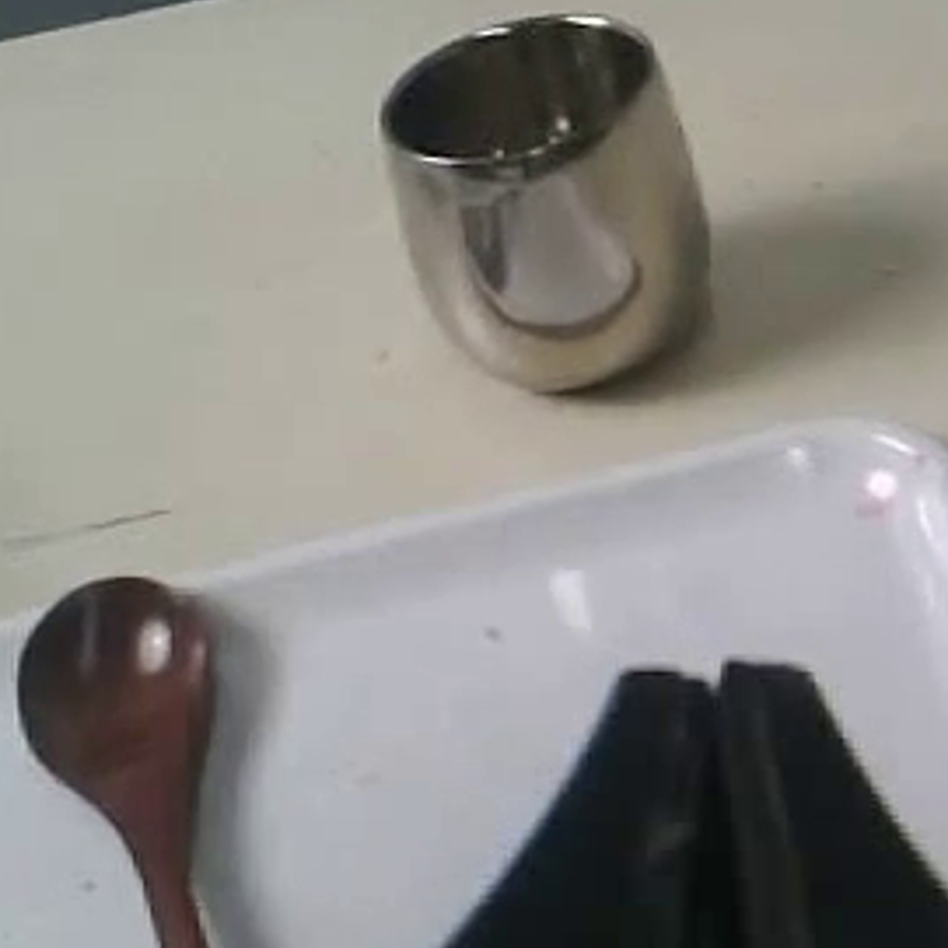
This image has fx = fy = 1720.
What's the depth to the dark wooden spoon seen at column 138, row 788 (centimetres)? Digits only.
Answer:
34.0
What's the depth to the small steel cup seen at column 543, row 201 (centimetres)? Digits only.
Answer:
38.1
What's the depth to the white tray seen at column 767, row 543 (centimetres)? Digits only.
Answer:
37.0
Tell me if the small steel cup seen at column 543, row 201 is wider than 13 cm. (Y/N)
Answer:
N
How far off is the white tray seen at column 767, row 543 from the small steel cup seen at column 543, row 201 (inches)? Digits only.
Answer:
3.5
